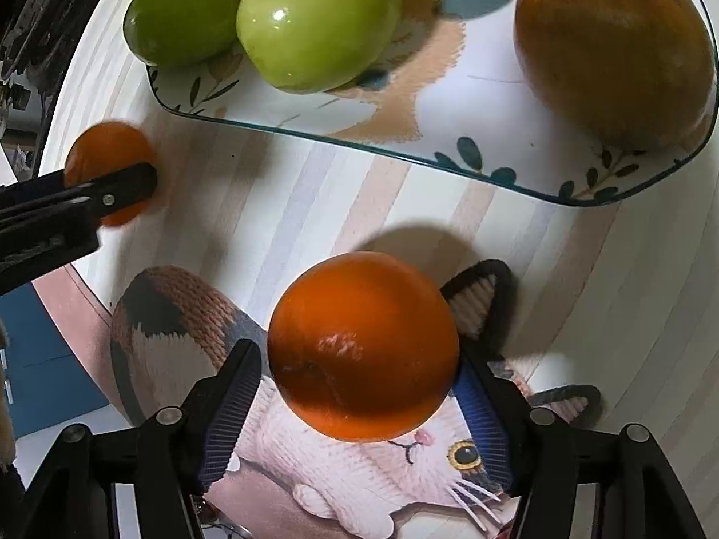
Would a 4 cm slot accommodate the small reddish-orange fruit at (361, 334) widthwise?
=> Nope.
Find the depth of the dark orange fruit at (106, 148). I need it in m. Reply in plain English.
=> The distance between the lens and the dark orange fruit at (106, 148) is 0.140 m.
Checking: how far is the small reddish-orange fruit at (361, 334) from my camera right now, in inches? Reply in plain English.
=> The distance from the camera to the small reddish-orange fruit at (361, 334) is 3.4 in.
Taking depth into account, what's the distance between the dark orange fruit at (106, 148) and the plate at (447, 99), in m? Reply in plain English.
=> In the real scene, the dark orange fruit at (106, 148) and the plate at (447, 99) are separated by 0.159 m, point to point.
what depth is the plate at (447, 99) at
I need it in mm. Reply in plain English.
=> In camera coordinates, the plate at (447, 99) has a depth of 118 mm.
